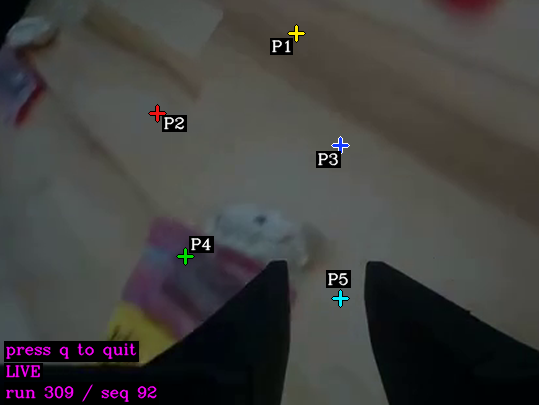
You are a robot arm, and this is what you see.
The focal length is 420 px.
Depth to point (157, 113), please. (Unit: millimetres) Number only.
308

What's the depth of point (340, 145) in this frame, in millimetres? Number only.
218

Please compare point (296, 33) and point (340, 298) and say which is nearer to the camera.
point (340, 298)

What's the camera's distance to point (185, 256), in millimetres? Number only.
253

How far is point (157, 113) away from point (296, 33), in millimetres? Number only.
116

